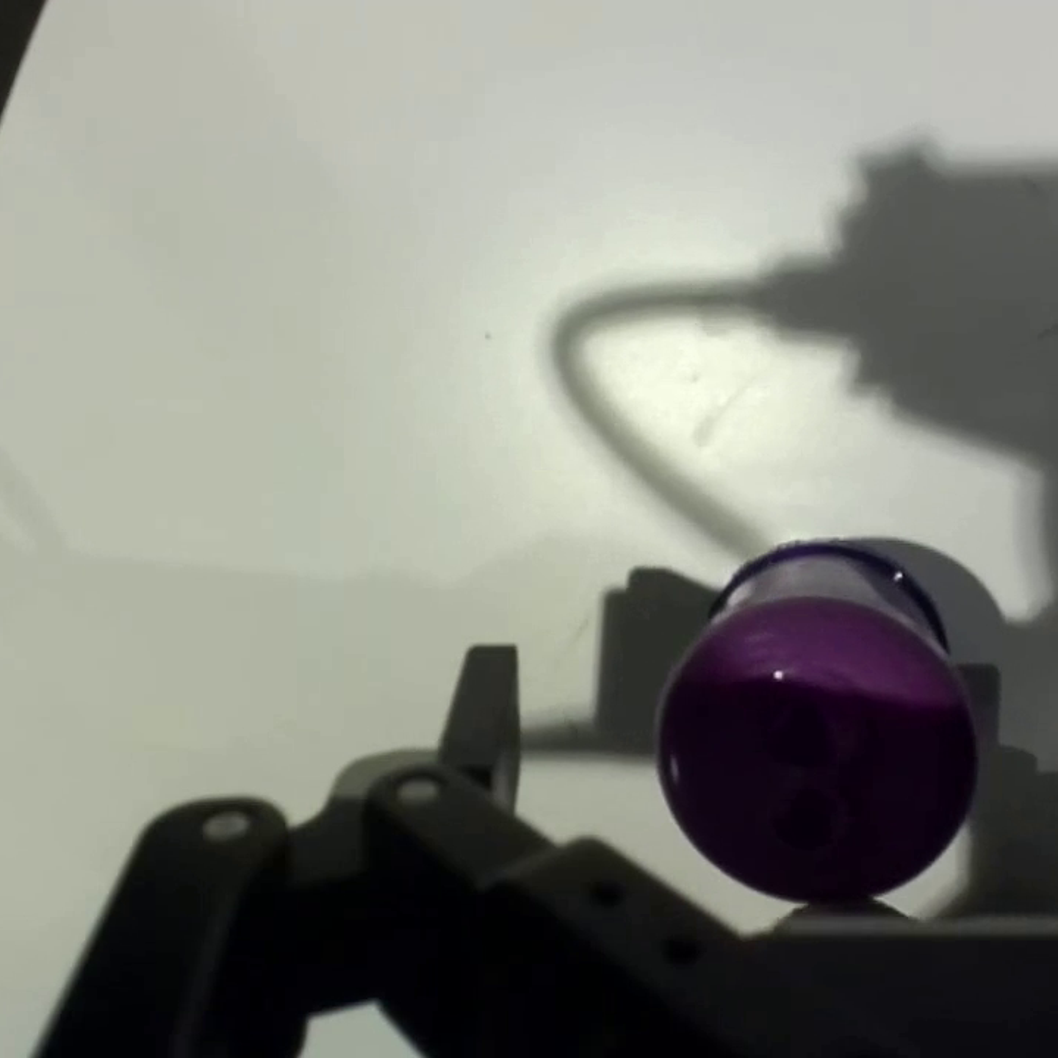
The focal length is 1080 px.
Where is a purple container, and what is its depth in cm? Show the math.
Pixel: (814, 729)
Opposite edges: (657, 722), (972, 722)
Span in the image = 972 - 657 = 315 px
Real span ≈ 4.3 cm
Depth = focal length · real span / span in the image = 1080 · 4.3 / 315 = 14.7 cm
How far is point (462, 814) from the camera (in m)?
0.111
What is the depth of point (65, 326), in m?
0.234
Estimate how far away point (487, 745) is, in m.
0.126
